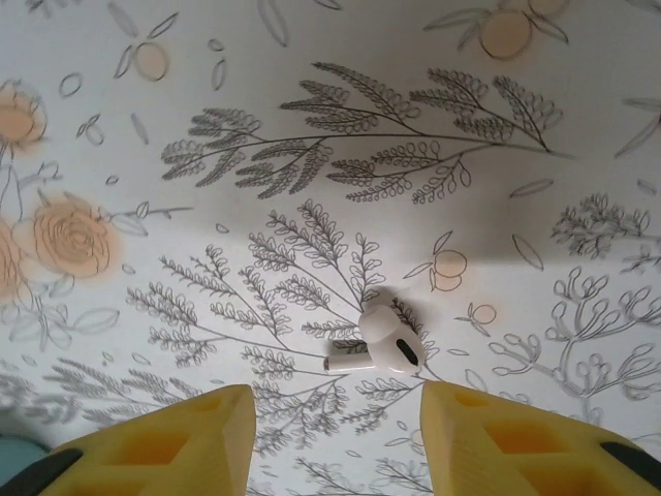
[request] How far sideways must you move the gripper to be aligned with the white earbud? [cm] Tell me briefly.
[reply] Measured left/right from the fingertips, the white earbud sits 1.7 centimeters to the right.
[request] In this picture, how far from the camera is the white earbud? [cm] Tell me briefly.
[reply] The camera is separated from the white earbud by 11.8 centimeters.
